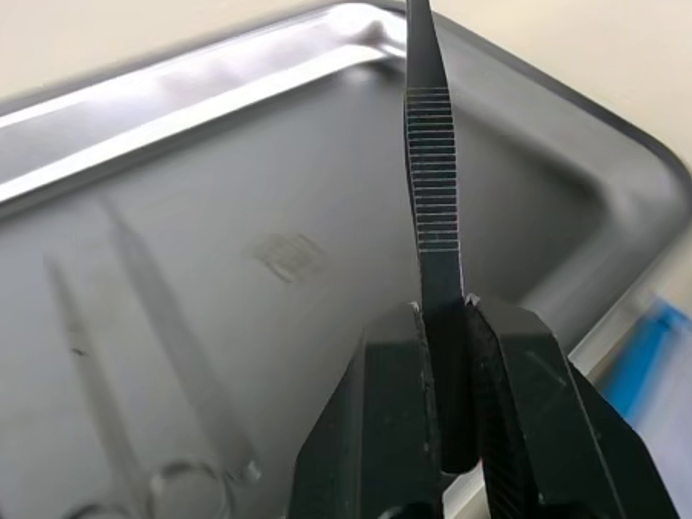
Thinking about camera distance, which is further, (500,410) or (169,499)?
(169,499)

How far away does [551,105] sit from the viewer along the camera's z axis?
0.288 m

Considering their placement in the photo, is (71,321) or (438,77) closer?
(438,77)

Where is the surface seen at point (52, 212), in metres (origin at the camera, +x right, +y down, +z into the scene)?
(-0.107, -0.017, 0.229)

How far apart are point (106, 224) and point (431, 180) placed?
0.535ft

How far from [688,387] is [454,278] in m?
0.145

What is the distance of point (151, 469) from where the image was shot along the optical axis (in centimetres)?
17.0

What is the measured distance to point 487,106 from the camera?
0.300 m

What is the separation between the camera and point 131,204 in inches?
9.33

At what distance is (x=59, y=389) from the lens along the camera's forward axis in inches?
7.32

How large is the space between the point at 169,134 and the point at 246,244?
0.231ft

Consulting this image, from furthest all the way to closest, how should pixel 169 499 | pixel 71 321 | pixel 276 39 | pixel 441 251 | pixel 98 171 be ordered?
pixel 276 39
pixel 98 171
pixel 71 321
pixel 169 499
pixel 441 251

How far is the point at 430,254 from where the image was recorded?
0.098 m

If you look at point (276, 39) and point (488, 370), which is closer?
point (488, 370)

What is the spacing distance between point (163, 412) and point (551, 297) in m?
0.139

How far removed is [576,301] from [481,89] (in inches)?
5.20

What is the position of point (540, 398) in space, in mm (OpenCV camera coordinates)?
(22, 15, 66)

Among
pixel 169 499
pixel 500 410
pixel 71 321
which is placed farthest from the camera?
pixel 71 321

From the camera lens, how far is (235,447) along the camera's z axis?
175mm

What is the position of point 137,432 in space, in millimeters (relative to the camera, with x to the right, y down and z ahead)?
(-59, 49, 177)

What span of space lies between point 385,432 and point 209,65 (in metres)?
0.274

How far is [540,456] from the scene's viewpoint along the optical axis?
6.0cm

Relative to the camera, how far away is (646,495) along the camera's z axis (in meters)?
0.058
